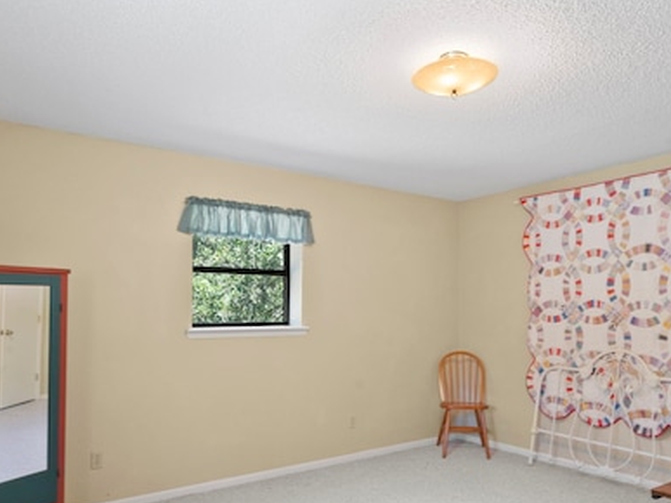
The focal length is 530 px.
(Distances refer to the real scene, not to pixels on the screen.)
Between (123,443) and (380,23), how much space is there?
2919 mm

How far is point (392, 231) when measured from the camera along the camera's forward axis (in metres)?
4.87

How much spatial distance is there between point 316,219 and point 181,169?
1.15 m

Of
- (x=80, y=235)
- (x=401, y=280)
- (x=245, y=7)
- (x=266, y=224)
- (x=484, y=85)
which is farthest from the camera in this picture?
(x=401, y=280)

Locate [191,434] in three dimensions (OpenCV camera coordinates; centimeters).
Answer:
(-100, 129, 364)

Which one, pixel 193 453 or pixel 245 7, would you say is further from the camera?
pixel 193 453

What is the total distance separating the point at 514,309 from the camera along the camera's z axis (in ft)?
15.4

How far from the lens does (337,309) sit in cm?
445

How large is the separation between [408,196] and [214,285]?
6.66 ft

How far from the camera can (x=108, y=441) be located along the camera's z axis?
3337 mm

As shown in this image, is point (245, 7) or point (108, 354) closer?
point (245, 7)

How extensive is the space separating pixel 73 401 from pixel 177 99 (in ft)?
6.32

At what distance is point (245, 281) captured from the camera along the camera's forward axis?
13.8 ft

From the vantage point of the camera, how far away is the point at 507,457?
4.42m

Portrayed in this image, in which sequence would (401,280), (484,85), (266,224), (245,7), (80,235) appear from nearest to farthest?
(245,7) < (484,85) < (80,235) < (266,224) < (401,280)

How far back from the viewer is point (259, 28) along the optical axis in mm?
2157

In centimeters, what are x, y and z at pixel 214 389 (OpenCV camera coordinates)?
(-87, 101, 378)

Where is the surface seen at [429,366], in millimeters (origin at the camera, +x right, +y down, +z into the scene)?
(908, 1120, 4973)

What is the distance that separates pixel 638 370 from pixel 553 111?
81.0 inches

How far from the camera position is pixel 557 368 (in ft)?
13.9

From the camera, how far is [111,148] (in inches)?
140

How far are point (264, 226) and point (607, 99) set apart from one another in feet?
7.89

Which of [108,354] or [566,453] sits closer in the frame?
[108,354]
